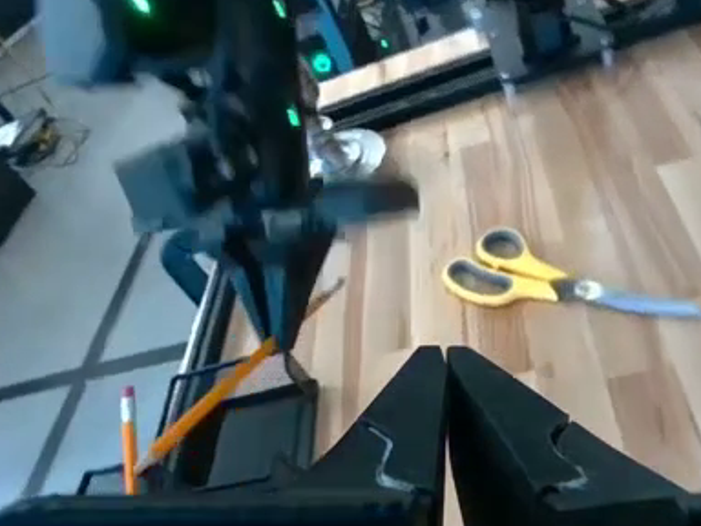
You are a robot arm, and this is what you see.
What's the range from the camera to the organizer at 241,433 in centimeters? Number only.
47.6
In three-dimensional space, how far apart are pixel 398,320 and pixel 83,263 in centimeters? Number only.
256.3
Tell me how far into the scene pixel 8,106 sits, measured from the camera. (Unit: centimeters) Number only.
462.0
